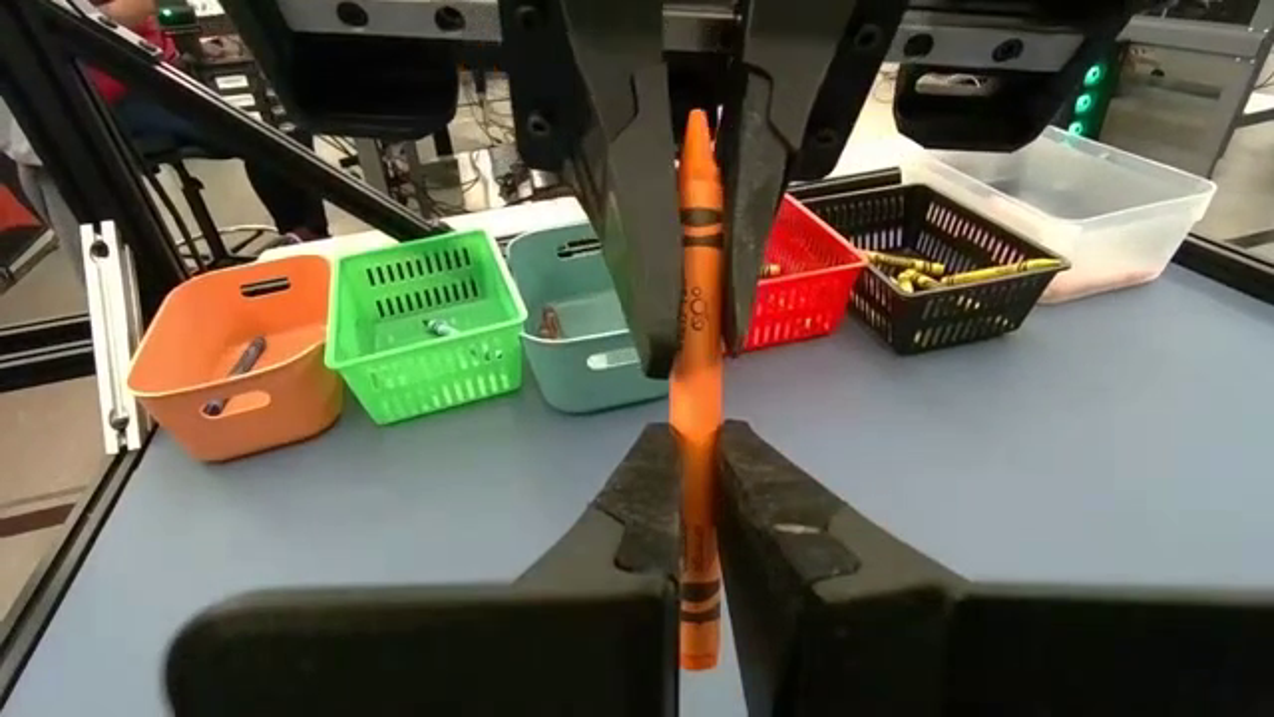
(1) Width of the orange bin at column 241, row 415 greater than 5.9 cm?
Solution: yes
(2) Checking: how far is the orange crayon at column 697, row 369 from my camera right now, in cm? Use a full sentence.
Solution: The range from the camera to the orange crayon at column 697, row 369 is 10.1 cm.
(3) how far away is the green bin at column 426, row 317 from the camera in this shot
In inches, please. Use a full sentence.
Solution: From the lens, the green bin at column 426, row 317 is about 18.9 in away.
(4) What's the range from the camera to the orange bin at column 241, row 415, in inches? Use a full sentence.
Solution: Relative to the camera, the orange bin at column 241, row 415 sits at a depth of 13.8 in.
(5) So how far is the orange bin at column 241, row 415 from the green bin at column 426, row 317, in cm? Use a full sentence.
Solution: Going straight from the orange bin at column 241, row 415 to the green bin at column 426, row 317 covers 15.5 cm.
